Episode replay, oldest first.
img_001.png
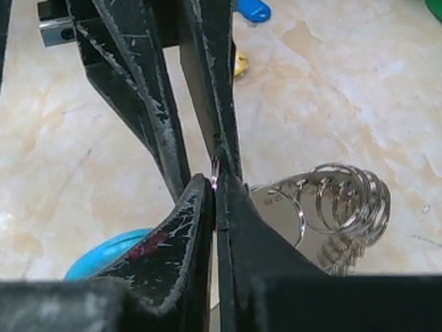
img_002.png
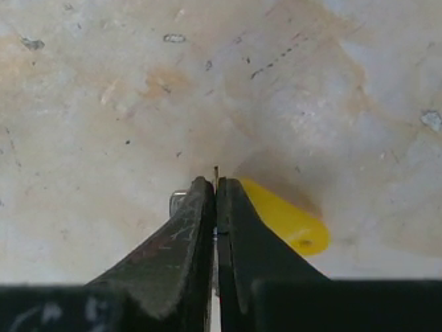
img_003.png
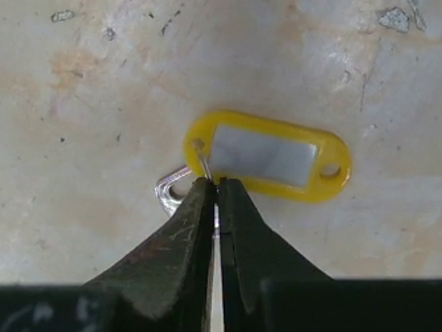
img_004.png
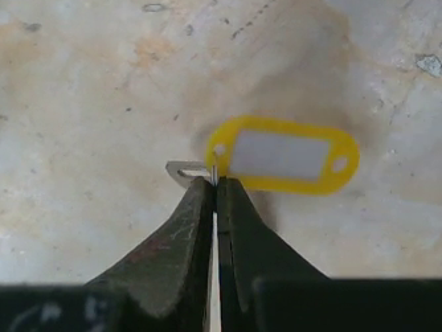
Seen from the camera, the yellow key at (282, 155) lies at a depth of 17.0 cm.
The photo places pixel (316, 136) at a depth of 16.6 cm.
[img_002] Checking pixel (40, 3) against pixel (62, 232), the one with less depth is pixel (40, 3).
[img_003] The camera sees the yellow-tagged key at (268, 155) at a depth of 15.0 cm.
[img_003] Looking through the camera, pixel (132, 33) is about 13.4 cm away.
